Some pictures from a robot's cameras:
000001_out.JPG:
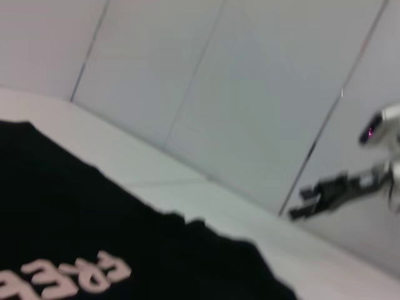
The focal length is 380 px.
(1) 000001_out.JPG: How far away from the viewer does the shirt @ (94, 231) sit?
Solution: 47.0 cm
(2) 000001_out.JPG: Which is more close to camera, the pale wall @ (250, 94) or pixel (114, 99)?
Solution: the pale wall @ (250, 94)
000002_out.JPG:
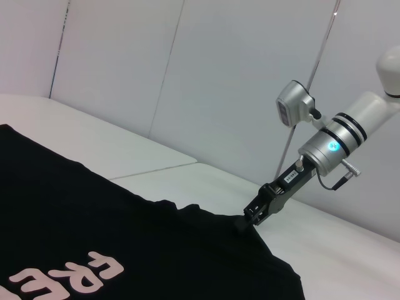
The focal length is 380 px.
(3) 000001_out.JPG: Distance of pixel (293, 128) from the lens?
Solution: 92.0 cm
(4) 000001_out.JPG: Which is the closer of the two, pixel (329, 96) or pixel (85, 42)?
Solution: pixel (329, 96)
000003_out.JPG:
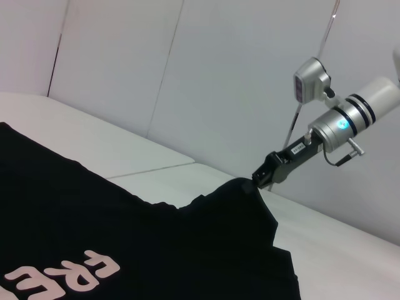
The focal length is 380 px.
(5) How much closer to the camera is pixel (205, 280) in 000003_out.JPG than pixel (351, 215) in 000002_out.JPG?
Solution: 42.5 cm
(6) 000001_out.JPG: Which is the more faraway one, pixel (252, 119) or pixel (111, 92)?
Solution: pixel (111, 92)
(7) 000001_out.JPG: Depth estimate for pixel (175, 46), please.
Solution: 106.5 cm
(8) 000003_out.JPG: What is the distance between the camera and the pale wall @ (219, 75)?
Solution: 96.4 cm
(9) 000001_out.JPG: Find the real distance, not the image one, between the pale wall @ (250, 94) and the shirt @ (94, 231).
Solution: 61.6 cm
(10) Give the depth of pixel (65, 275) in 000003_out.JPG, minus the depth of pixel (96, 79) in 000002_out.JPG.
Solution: -75.5 cm
